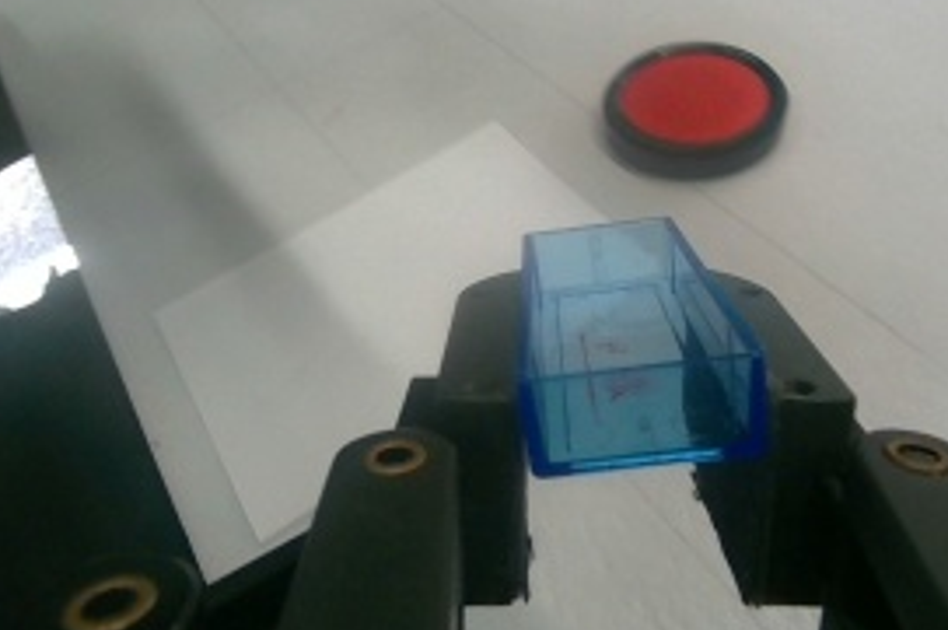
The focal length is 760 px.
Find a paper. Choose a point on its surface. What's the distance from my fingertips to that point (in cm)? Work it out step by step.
Where the fingertips would meet: at (601, 337), depth ≈ 11.2 cm
Paper: at (302, 337), depth ≈ 25.4 cm
Ahead = object depth − fingertip depth = 25.4 − 11.2 = 14.2 cm
Right of the fingertips ≈ -8.8 cm
Down from the fingertips ≈ 0.9 cm
Total distance = √(ahead² + right² + down²) = √(14.2² + (-8.8)² + 0.9²) = 16.7 cm
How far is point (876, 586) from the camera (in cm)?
6.6
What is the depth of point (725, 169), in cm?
27.9
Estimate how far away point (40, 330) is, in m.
0.29
